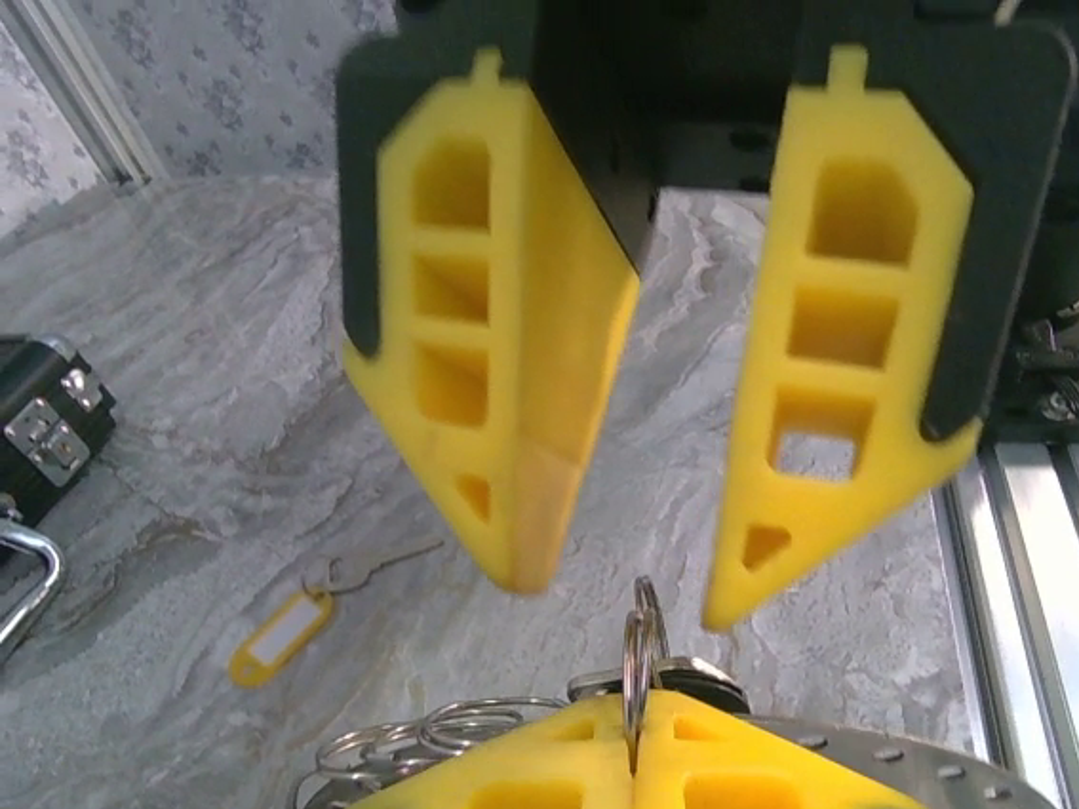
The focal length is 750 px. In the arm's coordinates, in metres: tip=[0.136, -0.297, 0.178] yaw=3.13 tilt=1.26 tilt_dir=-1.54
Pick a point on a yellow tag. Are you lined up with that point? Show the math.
Yellow tag: at (282, 634)
Going straight down, the gripper lands: below the image
Error right in the image ≈ -0.168 m
Error up in the image ≈ 0.129 m
Image right, in the arm's axes = (cos(yaw), sin(yaw)) = (cos(3.13), sin(3.13)) = (-1.000, 0.012)
Image up, in the arm's axes = (-sin(yaw), cos(yaw)) = (-0.012, -1.000)
Move = error right × image right + error up × image up = -0.168 × (-1.000, 0.012) + 0.129 × (-0.012, -1.000) = (0.166, -0.131) m
New position = tip + move = (0.136, -0.297) + (0.166, -0.131) = (0.302, -0.428) m
Length of the move = √(0.166² + (-0.131)²) = 0.211 m
Lined up (within 0.02 m)? 0.211 ≥ 0.02, so no
